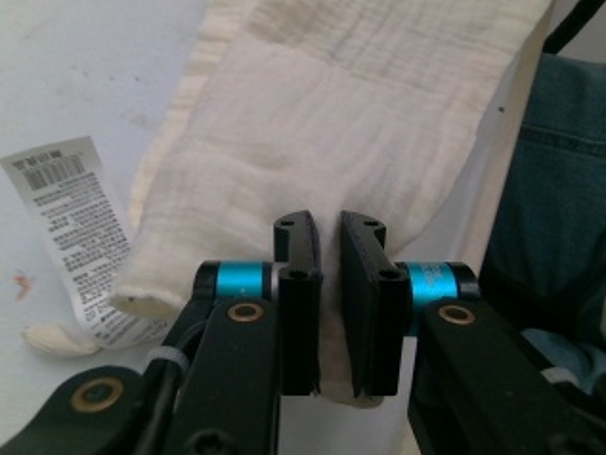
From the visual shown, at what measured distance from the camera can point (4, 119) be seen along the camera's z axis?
20.2 cm

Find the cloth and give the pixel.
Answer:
[337, 121]

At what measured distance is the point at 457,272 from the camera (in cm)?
8.6

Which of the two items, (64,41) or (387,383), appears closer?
(387,383)

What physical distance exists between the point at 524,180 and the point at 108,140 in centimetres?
28.4

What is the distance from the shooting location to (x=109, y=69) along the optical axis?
220 millimetres

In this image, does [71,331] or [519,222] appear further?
[519,222]

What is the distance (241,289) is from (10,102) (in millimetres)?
204

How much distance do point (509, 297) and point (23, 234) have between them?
1.101ft

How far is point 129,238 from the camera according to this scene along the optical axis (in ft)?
0.54

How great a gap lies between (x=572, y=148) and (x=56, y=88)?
33.6 cm

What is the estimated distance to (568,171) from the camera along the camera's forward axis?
30.2cm

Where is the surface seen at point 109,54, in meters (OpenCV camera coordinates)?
(-0.108, -0.097, 0.227)

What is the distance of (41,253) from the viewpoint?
0.535ft

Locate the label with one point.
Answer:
(75, 228)

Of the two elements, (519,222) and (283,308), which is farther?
(519,222)

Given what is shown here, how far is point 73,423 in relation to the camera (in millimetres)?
50

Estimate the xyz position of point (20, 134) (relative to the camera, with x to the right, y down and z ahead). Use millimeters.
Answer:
(-139, -46, 197)

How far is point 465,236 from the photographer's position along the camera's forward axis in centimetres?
16.8
